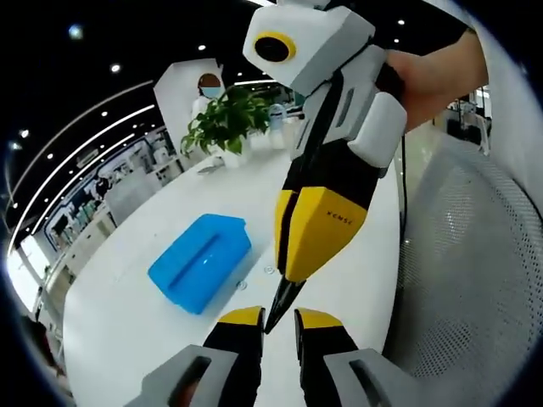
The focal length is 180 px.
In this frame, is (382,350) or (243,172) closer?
(382,350)

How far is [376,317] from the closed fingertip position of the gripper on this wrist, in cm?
12.3

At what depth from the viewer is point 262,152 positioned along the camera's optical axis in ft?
2.642

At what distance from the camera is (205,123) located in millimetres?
576

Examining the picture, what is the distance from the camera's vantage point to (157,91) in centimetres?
210.3

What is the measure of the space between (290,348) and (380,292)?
124 millimetres

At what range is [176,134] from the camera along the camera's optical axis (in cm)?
263.2

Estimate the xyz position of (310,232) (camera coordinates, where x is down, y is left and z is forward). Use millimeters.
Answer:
(5, -12, 73)

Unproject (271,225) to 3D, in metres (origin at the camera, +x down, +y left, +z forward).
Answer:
(0.010, 0.018, 0.345)

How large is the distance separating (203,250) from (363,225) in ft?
0.990

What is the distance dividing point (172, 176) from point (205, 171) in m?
3.229

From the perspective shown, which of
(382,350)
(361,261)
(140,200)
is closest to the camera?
(382,350)

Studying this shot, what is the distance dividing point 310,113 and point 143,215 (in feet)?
2.772

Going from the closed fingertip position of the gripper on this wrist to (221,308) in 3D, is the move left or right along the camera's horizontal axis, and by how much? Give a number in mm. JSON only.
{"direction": "left", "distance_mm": 88}

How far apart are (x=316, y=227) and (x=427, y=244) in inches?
8.79

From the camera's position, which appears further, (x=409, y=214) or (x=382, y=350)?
(x=409, y=214)

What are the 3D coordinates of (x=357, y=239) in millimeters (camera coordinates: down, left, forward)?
(31, -118, 259)

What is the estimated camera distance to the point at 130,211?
113.0cm

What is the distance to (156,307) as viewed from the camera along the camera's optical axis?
24.0 centimetres

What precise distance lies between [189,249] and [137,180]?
4.847 feet

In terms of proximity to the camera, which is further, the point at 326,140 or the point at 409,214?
the point at 409,214

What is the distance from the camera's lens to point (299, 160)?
0.103 m

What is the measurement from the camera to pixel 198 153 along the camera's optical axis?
2.716 meters

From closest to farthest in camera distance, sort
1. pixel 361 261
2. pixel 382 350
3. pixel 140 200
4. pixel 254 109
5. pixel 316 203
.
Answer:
pixel 316 203 → pixel 382 350 → pixel 361 261 → pixel 254 109 → pixel 140 200

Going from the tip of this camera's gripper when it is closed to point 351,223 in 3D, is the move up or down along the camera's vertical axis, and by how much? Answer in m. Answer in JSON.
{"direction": "up", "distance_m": 0.057}

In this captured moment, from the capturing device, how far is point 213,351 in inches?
2.15

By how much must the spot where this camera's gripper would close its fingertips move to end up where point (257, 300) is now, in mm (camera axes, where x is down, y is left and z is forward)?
(50, 35, 106)
